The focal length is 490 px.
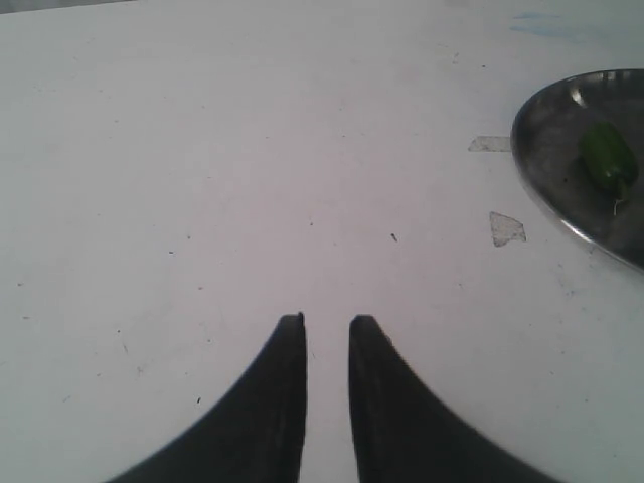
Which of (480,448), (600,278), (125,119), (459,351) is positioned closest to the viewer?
(480,448)

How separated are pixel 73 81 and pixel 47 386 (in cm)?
32.9

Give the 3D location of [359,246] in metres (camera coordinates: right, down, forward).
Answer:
(0.025, 0.017, 0.314)

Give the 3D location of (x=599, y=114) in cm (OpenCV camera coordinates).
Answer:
(22.3, -8.4, 40.1)

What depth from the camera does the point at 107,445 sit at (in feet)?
0.76

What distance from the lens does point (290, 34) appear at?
546mm

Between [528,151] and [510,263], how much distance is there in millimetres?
107

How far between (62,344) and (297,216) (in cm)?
15.6

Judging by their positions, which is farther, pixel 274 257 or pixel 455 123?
pixel 455 123

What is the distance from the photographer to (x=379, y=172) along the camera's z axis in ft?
1.20

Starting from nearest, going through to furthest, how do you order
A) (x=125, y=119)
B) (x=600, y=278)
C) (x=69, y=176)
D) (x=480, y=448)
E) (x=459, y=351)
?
(x=480, y=448)
(x=459, y=351)
(x=600, y=278)
(x=69, y=176)
(x=125, y=119)

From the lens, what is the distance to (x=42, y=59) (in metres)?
0.51

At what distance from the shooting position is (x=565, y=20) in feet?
1.80

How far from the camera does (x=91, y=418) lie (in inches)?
9.52

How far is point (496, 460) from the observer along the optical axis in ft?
0.21

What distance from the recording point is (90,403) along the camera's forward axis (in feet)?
0.81

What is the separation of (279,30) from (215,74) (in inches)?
4.54

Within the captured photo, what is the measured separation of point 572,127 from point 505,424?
25.4 cm

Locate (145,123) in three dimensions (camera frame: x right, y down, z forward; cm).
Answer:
(-14.9, -8.1, 42.3)

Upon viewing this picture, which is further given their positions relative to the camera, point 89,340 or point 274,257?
point 274,257

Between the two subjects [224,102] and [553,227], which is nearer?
[553,227]

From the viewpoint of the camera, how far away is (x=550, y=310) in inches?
10.86

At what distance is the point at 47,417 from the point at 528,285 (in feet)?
0.86
